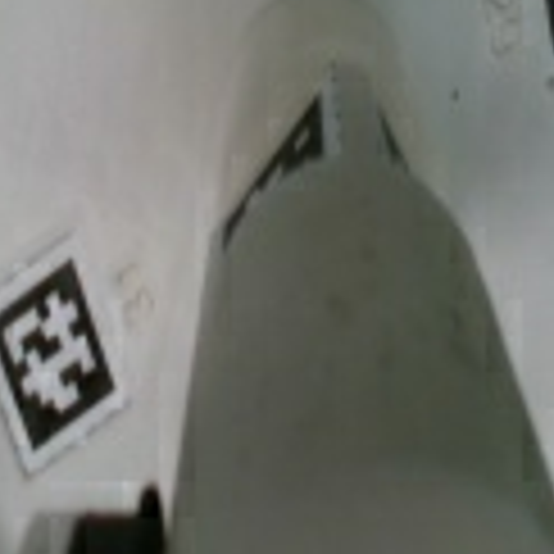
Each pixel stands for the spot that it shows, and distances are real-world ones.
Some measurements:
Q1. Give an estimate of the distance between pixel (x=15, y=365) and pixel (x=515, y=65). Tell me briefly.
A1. About 11.6 cm, straight-line.

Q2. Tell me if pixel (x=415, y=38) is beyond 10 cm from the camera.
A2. yep

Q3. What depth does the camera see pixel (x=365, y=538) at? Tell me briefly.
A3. Roughly 6.6 cm.

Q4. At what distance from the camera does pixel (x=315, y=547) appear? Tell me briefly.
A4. 6.6 cm from the camera.

